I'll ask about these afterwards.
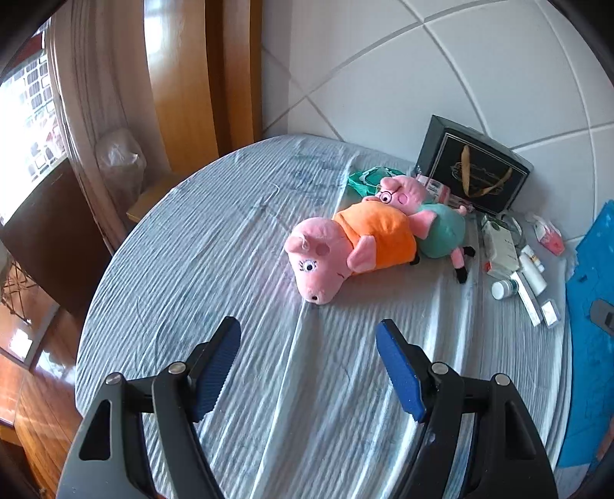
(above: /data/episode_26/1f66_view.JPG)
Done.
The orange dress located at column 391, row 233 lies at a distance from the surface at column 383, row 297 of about 4 inches.
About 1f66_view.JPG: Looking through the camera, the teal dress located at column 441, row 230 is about 13 inches away.
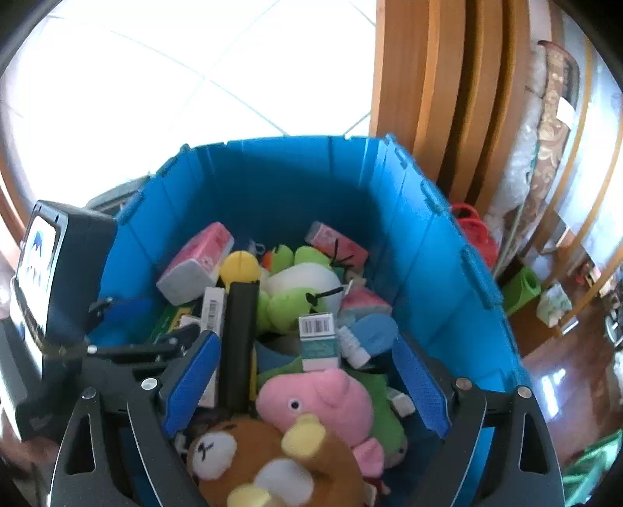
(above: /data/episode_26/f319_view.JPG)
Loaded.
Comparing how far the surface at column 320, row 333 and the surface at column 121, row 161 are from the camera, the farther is the surface at column 121, row 161.
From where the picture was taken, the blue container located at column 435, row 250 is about 9 inches away.
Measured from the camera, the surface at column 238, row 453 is 6 inches away.
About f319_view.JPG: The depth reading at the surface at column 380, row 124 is 20 inches.
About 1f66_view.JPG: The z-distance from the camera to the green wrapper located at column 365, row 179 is 18 inches.
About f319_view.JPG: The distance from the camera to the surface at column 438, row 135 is 19 inches.
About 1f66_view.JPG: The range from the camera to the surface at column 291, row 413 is 9 inches.
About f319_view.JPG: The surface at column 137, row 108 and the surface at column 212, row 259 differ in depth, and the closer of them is the surface at column 212, row 259.
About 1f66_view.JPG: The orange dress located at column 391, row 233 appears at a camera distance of 12 inches.
